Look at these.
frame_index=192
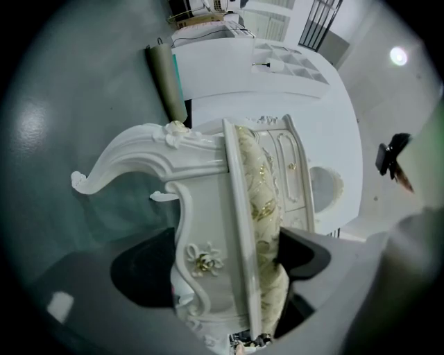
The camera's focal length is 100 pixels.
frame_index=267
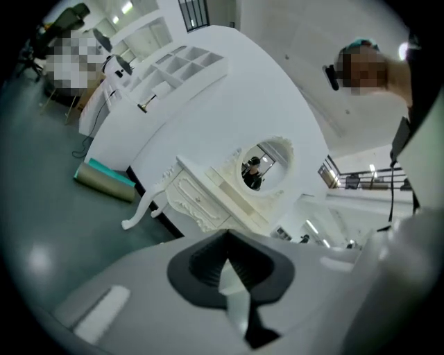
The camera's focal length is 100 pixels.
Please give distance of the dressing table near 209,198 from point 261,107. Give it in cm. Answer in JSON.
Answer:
{"value_cm": 109.6}
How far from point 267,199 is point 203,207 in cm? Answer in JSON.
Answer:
{"value_cm": 64.5}
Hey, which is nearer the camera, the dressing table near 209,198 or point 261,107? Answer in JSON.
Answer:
{"value": "dressing table near 209,198"}
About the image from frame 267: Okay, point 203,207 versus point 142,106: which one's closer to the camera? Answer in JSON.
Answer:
{"value": "point 203,207"}
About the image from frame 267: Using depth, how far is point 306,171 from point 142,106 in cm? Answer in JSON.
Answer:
{"value_cm": 179.7}
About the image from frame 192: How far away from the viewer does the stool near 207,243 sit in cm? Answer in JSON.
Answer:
{"value_cm": 8.1}
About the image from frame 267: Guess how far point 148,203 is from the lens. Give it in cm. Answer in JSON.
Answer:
{"value_cm": 58.3}
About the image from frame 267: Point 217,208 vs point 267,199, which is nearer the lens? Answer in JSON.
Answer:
{"value": "point 217,208"}
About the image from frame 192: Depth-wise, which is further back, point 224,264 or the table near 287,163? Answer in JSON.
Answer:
{"value": "table near 287,163"}
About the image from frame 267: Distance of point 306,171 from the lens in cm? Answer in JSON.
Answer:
{"value_cm": 94.7}
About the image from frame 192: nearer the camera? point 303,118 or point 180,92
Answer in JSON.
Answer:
{"value": "point 180,92"}
